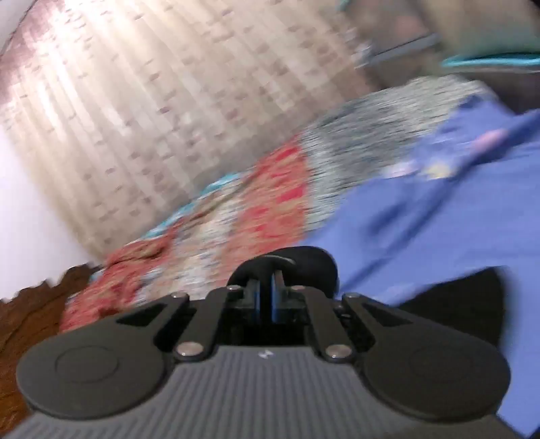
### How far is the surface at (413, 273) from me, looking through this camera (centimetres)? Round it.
32 cm

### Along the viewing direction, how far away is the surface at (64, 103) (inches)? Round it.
43 in

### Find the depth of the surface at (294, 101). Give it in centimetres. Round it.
116 cm

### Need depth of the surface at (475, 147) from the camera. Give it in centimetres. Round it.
33 cm

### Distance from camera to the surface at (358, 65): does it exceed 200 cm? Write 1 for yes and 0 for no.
0

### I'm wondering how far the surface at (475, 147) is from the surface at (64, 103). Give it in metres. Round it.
1.90 m

